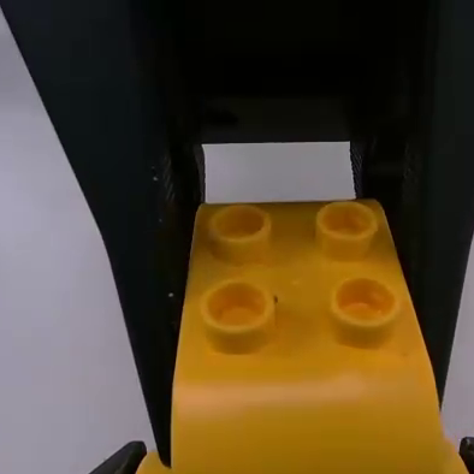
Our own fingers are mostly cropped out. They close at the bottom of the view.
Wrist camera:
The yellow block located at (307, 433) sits 1.6 in from the gripper's fingertips.
